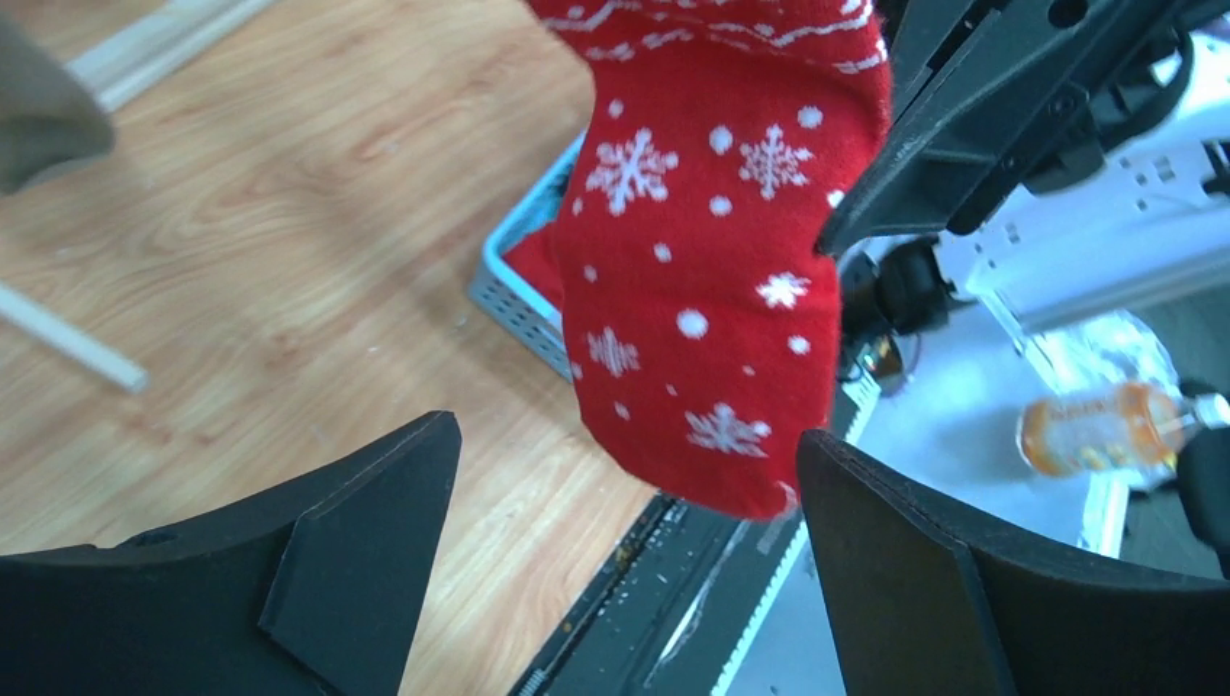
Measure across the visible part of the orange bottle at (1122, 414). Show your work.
Real size ≈ 9.6 cm
Endpoints: (1120, 385), (1127, 467)
Size in the image = √((1127 − 1120)² + (467 − 385)²) = 82 px
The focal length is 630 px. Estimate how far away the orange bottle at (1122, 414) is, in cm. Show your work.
Distance = focal length × real size ÷ size in the image = 630 × 9.6 ÷ 82 = 73.8 cm
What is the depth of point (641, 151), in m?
0.154
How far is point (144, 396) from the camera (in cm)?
37.2
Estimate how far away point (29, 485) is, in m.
0.336
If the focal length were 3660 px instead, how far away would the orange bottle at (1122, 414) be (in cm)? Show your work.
Distance = focal length × real size ÷ size in the image = 3660 × 9.6 ÷ 82 = 428.5 cm
